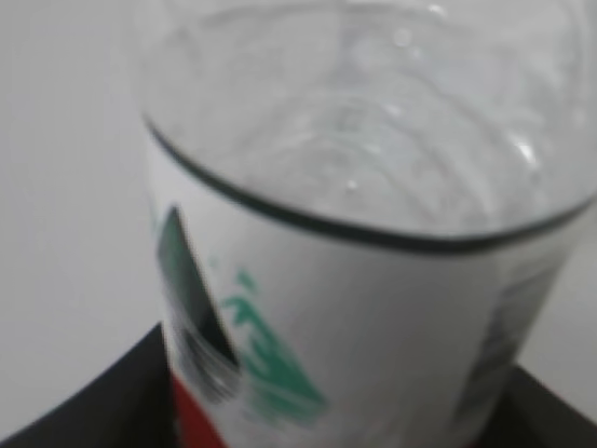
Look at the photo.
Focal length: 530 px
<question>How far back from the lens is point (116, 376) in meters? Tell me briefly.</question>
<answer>The z-distance from the camera to point (116, 376) is 0.091 m.</answer>
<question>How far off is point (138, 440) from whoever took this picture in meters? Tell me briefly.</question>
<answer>The scene depth at point (138, 440) is 0.086 m.</answer>
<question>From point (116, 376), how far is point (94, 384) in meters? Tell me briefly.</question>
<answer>The straight-line distance between point (116, 376) and point (94, 384) is 0.005 m.</answer>
